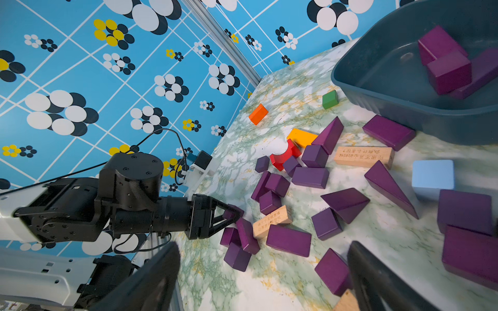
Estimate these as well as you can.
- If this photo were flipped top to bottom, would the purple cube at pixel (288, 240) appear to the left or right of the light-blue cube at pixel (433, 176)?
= left
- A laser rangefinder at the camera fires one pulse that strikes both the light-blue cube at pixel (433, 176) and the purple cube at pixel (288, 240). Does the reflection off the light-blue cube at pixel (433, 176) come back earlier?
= yes
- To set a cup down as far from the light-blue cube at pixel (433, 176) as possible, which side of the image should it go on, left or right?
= left
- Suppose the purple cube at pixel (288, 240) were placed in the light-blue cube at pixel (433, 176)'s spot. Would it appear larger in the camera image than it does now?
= yes
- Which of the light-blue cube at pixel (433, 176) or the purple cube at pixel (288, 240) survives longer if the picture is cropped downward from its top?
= the purple cube
